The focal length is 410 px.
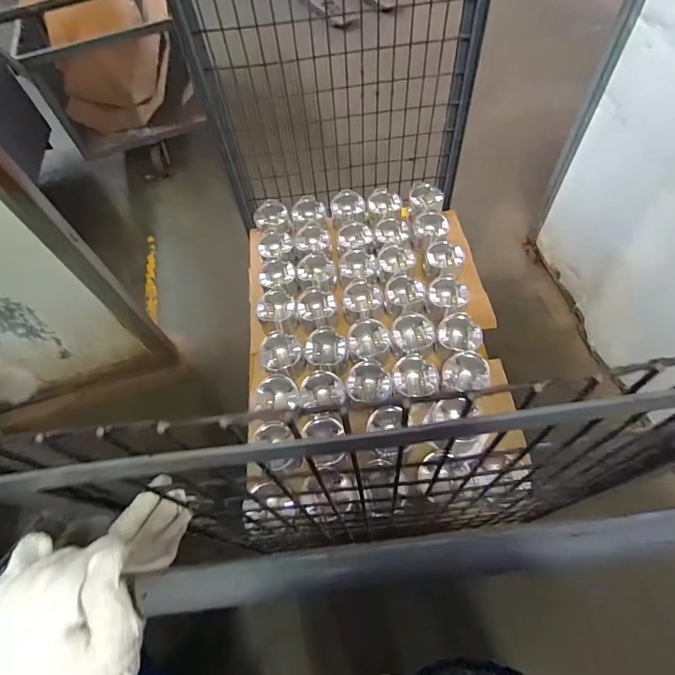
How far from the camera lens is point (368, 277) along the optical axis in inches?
46.69

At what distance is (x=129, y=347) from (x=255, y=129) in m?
0.98

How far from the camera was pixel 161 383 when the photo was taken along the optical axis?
1329 millimetres

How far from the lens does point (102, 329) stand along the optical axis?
149.1 centimetres

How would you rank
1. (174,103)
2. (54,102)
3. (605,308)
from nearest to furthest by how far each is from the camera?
(605,308) < (54,102) < (174,103)

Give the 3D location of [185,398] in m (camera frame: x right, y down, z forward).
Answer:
(-0.495, 0.199, 1.330)

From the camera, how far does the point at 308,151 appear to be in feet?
3.97

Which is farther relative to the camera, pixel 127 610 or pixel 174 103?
pixel 174 103

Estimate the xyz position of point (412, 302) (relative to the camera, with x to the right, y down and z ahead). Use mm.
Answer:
(211, -98, 1140)

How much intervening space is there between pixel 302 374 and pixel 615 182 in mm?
1137

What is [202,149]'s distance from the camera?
88.09 inches

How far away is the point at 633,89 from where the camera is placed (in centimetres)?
112.8

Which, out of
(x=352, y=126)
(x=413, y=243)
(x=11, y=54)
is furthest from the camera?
(x=11, y=54)

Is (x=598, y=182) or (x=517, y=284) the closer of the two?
(x=598, y=182)

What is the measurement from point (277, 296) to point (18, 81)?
6.733 feet

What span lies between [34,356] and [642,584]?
1611 millimetres

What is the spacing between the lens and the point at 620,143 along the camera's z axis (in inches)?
47.77

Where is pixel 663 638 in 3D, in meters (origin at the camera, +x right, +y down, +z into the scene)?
(0.275, 0.254, 0.345)

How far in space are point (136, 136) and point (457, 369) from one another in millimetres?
2052

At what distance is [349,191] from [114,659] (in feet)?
4.14

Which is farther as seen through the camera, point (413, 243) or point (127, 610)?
point (413, 243)

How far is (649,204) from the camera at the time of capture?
1.17m

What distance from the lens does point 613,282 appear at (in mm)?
1378
